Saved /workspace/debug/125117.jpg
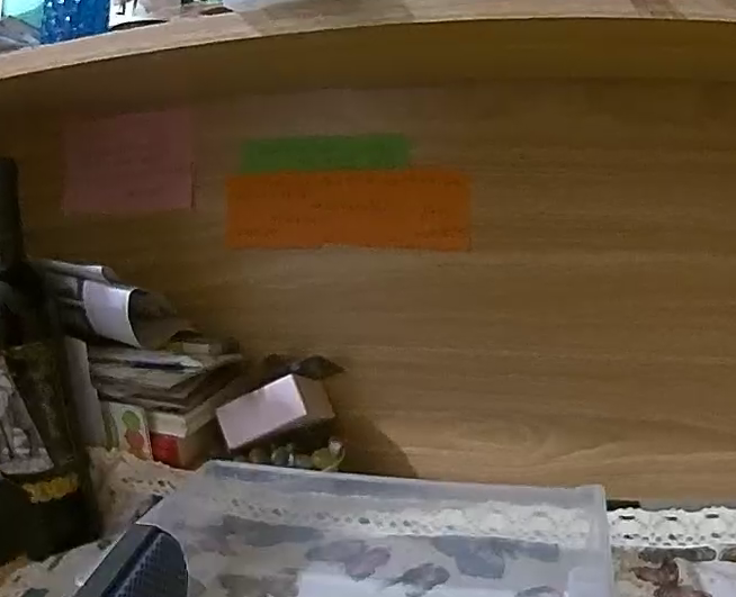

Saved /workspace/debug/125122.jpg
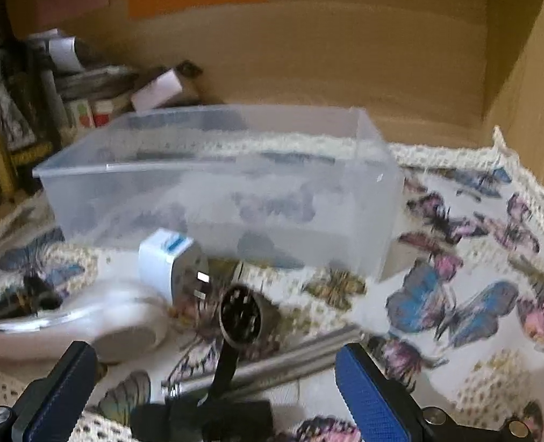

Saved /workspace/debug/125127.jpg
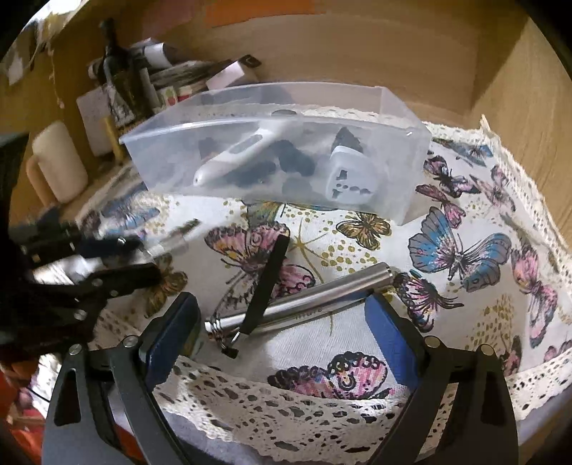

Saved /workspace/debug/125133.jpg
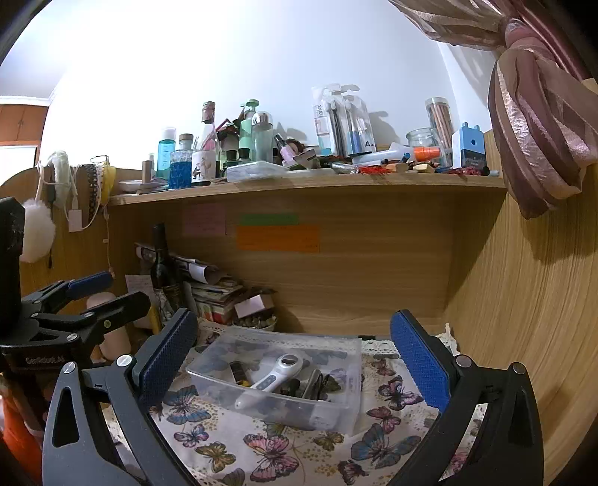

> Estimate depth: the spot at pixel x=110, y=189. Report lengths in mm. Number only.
378
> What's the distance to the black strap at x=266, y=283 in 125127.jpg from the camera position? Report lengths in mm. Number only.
117
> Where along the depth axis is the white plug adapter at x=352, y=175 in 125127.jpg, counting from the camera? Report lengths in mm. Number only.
140
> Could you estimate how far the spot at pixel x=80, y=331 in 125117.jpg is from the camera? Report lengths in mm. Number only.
503
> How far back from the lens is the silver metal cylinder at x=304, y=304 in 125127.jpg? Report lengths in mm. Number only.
108
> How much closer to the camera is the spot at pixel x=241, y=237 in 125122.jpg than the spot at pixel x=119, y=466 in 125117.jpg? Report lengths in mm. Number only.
287
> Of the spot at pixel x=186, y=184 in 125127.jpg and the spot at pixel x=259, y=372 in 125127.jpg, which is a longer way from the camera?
spot at pixel x=186, y=184 in 125127.jpg
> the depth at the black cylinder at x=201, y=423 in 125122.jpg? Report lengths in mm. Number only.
113
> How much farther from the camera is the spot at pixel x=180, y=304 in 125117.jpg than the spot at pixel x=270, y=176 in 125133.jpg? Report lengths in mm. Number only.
311
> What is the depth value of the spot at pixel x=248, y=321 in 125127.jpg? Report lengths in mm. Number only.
100
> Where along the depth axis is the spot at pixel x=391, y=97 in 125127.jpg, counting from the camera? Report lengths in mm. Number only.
166
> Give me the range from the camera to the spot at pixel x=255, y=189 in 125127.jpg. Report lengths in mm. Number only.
173
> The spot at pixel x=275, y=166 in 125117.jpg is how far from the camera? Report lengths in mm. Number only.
561
